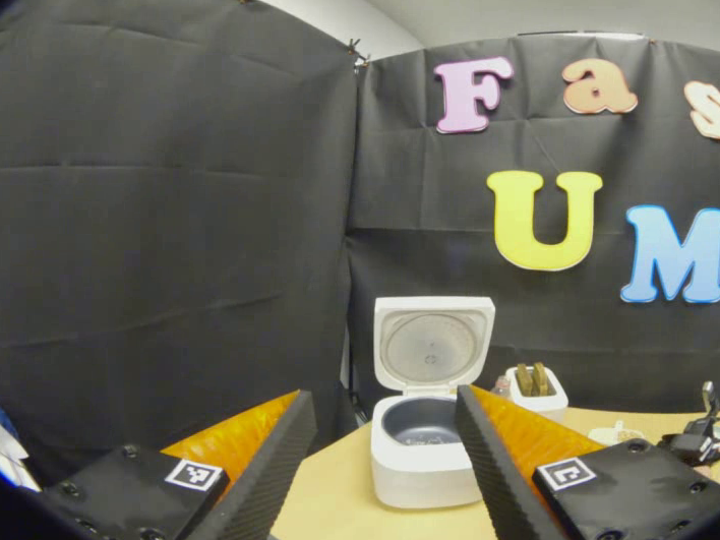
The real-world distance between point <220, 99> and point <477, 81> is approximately 35 inches.
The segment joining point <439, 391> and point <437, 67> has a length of 50 inches.
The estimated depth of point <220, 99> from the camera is 30 inches.
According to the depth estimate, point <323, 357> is 45 inches from the camera.
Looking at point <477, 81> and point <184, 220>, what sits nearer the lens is point <184, 220>.
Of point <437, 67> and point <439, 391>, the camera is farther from point <437, 67>.
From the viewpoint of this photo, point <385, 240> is 46 inches away.
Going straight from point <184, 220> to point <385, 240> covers 27 inches.
